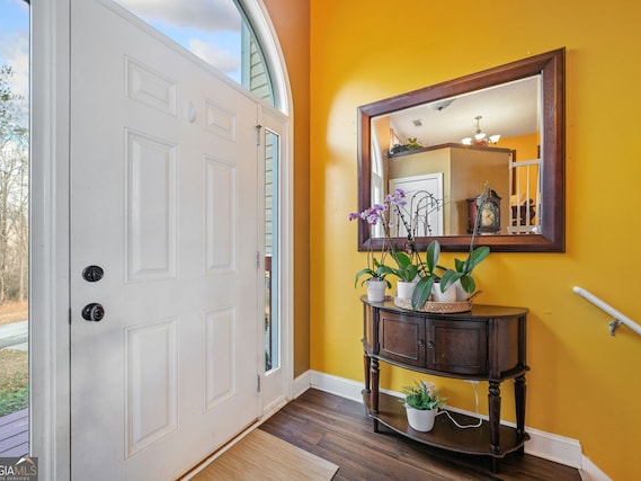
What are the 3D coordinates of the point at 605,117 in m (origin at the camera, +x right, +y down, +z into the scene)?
(1.37, -0.59, 1.37)

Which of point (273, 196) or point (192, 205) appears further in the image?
point (273, 196)

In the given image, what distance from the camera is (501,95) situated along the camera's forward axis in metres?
1.62

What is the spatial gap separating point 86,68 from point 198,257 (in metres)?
0.86

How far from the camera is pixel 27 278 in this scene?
1.03 metres

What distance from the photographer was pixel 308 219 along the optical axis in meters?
2.32

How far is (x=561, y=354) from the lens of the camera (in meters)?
1.46

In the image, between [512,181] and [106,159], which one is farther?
[512,181]

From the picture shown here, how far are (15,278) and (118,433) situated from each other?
2.31 feet

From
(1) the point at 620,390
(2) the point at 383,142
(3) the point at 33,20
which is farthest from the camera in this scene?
(2) the point at 383,142

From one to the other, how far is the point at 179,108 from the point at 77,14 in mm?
436

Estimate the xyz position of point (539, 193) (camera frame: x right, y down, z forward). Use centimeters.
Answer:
(114, -25, 150)

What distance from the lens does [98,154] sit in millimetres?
1133

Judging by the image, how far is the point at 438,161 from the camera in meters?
1.79

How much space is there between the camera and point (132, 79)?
1.24m

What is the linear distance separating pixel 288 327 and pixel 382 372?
0.72 m

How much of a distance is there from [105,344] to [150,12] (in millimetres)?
1492

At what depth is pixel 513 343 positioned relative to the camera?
1421mm

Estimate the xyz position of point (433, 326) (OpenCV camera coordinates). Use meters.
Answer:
(0.56, 0.43, 1.44)

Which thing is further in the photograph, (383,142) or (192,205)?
(383,142)

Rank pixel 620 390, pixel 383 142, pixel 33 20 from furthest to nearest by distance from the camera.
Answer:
pixel 383 142
pixel 620 390
pixel 33 20

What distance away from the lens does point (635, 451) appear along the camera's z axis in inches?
51.3

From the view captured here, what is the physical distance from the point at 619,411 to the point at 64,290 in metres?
2.40
